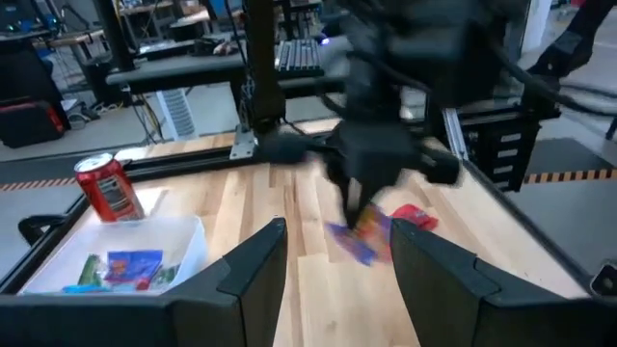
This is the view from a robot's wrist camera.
The range from the camera to point 296,253 is 445 millimetres.
The distance from point 531,183 to point 218,281 is 2169 millimetres.
Along the camera's viewing axis, point 218,281 is 63 millimetres out.
